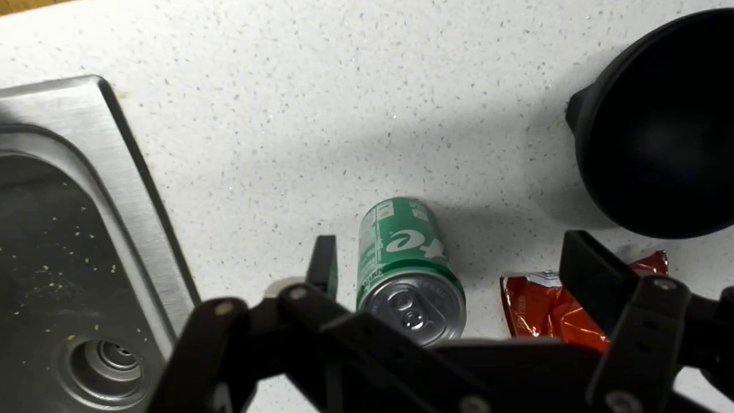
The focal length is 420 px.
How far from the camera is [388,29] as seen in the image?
25.8 cm

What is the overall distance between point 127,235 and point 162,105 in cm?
10.1

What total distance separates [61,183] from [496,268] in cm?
42.5

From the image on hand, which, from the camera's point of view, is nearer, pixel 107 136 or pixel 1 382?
pixel 107 136

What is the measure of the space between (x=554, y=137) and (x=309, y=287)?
227mm

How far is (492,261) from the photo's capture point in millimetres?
315

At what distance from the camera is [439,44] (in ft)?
0.86

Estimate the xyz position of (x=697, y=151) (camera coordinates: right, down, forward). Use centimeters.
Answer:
(19.9, -3.1, 25.5)

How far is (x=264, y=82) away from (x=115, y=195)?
134mm

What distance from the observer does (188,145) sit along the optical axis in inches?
11.10

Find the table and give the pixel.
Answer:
(274, 114)

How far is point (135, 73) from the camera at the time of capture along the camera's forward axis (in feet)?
0.87

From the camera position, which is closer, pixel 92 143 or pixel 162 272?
pixel 92 143

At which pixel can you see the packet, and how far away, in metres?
(550,303), 0.300 metres

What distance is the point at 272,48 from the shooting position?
10.28 inches

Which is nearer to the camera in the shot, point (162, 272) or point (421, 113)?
point (421, 113)

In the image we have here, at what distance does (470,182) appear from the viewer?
29.3 cm

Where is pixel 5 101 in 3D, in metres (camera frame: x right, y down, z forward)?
(-0.236, -0.065, 0.271)

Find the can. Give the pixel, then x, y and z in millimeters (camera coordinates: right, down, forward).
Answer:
(409, 261), at (19, 30, 208)

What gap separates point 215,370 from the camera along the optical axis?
0.277ft
